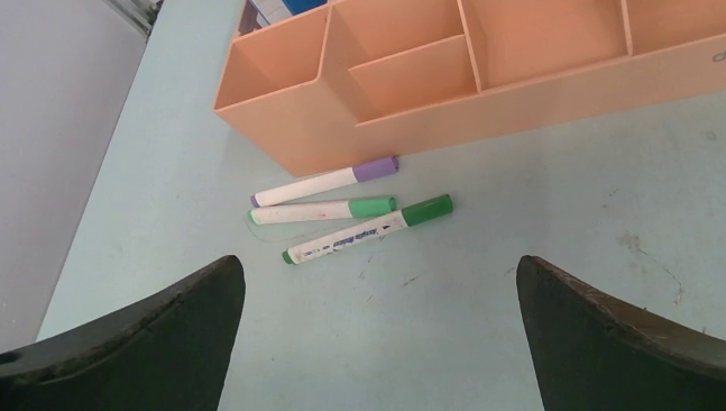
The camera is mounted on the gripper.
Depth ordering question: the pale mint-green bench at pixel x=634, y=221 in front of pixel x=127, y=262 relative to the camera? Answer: Yes.
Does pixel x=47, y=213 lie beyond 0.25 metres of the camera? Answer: Yes.
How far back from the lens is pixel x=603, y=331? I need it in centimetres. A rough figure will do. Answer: Estimated at 9 centimetres.
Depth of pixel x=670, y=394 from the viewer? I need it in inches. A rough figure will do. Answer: It's about 3 inches away.
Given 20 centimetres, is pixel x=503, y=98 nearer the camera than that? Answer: No.
